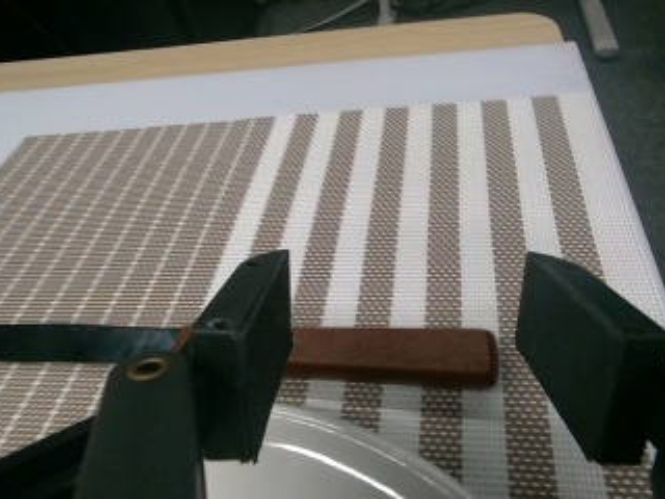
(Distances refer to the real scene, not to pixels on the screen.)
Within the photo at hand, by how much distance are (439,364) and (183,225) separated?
0.408 feet

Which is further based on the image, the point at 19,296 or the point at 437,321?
the point at 19,296

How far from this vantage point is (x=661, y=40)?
1.437 meters

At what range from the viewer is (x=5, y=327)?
175mm

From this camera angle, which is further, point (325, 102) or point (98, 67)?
point (98, 67)

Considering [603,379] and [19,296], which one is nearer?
[603,379]

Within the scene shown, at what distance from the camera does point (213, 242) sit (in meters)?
0.187

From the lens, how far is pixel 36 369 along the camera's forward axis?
0.535 ft

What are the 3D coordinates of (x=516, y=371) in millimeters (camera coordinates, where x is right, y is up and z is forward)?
(53, -35, 128)

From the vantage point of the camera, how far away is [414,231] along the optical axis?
16.9cm

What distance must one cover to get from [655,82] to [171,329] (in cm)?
165.0

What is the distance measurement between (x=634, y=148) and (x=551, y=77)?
3.964 feet

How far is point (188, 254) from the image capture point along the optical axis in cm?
18.5

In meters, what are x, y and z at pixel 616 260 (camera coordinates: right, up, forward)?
(0.094, -0.004, 0.144)

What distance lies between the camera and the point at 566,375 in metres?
0.079

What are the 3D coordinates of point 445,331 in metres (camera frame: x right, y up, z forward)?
(0.034, -0.024, 0.132)

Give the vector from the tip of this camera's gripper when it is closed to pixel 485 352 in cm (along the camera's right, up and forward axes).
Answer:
(2.7, -2.3, 1.4)

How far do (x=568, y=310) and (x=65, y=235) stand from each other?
20.7 centimetres

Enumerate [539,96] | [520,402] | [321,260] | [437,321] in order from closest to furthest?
[520,402]
[437,321]
[321,260]
[539,96]

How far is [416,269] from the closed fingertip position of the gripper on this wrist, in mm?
48

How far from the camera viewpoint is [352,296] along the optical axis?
6.15 inches

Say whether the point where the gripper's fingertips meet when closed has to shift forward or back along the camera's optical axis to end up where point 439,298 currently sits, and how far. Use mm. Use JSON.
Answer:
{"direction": "forward", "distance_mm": 37}

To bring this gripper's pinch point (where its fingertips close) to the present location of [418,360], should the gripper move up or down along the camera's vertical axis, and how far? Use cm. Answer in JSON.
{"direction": "down", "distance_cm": 2.5}

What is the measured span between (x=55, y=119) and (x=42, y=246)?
113 mm

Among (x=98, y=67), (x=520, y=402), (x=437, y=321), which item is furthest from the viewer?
(x=98, y=67)

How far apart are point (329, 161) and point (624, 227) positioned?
0.397ft

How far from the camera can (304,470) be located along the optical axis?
11.4cm
